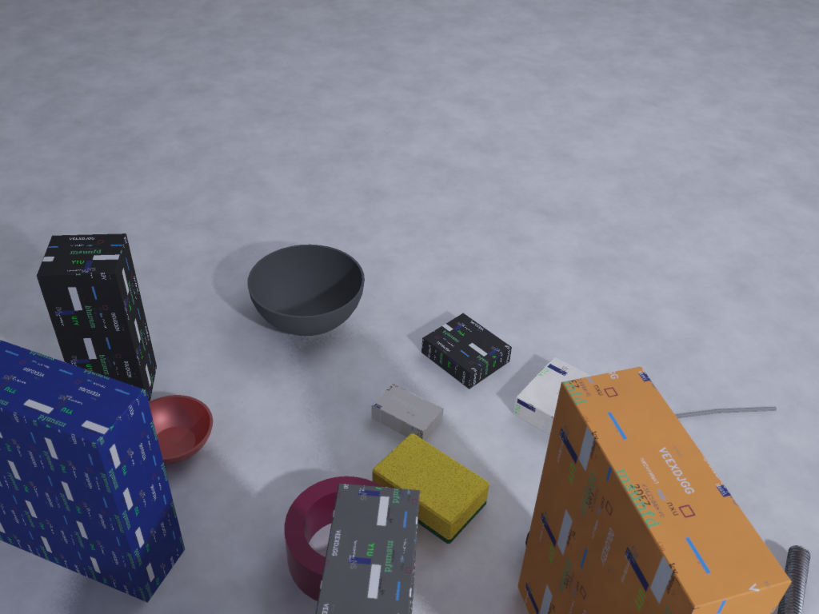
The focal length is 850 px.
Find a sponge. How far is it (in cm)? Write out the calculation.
Position in the image: (437, 484)
Opposite edges: (394, 448), (471, 519)
Apparent span = sqrt((471 - 394)^2 + (519 - 448)^2) = 105 px
Actual span ≈ 10.5 cm
Depth = focal length * actual span / apparent span = 850 * 10.5 / 105 = 85.0 cm
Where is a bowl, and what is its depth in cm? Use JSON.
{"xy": [181, 426], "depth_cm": 92.4}
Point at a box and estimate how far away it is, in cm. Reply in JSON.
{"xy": [637, 514], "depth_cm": 53.0}
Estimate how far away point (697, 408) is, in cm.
97.5
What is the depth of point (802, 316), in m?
1.10
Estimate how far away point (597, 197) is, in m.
1.30
